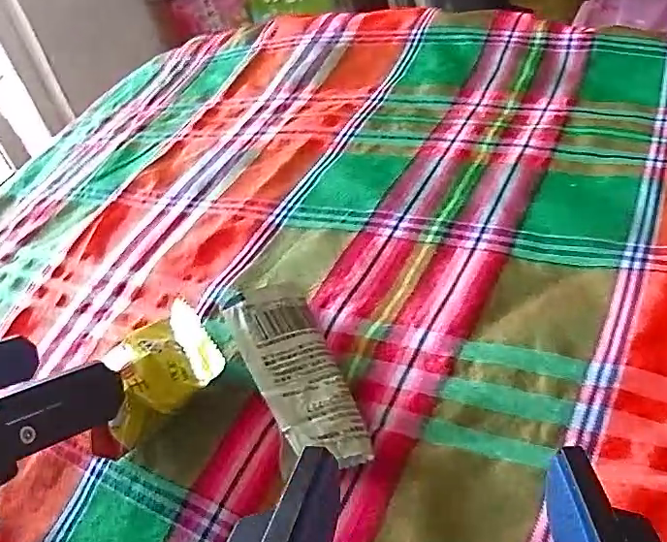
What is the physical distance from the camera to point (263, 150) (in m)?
0.330

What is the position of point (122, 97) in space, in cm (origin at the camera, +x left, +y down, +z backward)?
(18.8, -15.1, -48.6)

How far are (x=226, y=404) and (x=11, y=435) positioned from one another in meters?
0.085

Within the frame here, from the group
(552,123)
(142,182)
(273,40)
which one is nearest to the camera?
(552,123)

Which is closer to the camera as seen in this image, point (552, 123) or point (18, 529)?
point (18, 529)

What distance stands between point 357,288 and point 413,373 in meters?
0.049

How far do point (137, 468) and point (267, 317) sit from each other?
73mm

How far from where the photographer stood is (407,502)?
15.9cm

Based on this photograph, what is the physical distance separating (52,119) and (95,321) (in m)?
1.224

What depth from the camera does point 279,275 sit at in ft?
0.815

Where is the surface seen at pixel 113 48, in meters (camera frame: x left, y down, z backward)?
(0.540, -0.529, -1.298)

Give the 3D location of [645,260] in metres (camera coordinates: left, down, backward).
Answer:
(-0.110, -0.005, -0.192)

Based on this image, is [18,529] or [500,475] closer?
[500,475]

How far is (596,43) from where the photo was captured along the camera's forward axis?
29.7 cm

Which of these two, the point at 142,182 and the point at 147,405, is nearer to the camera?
the point at 147,405

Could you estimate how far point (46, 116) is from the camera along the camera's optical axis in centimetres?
127.1

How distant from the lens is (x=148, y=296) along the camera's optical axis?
269 mm

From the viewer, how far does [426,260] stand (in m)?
0.230

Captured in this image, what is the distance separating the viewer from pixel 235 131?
36.1cm

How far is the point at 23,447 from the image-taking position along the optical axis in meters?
0.142

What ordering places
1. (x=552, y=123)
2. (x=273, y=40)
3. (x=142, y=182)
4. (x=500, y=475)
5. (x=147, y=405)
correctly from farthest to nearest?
(x=273, y=40) → (x=142, y=182) → (x=552, y=123) → (x=147, y=405) → (x=500, y=475)

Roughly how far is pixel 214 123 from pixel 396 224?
0.185m

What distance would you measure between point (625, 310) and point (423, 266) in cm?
7.9
